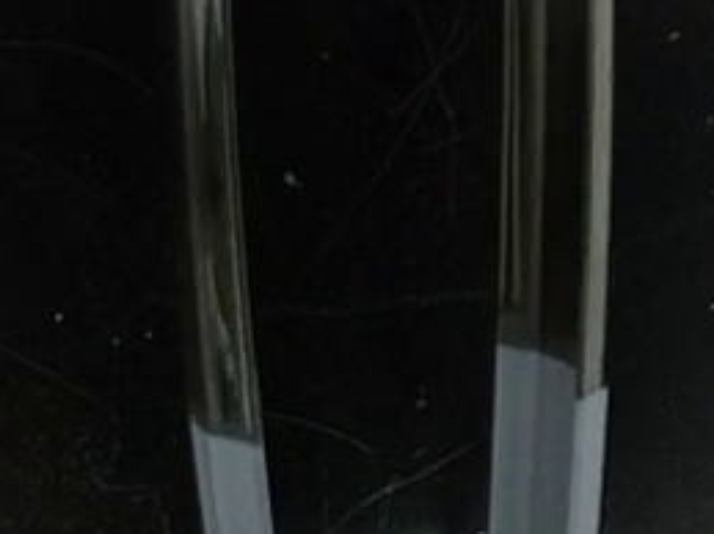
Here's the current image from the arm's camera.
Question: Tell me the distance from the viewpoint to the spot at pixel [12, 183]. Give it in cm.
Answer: around 11.4 cm

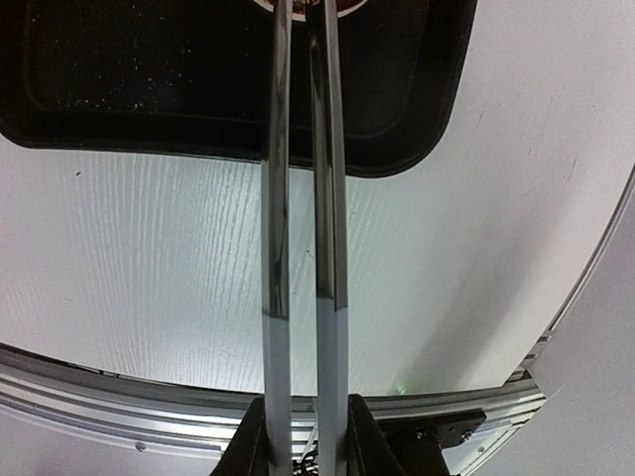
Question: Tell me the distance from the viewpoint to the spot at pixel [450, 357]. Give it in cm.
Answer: around 28.3 cm

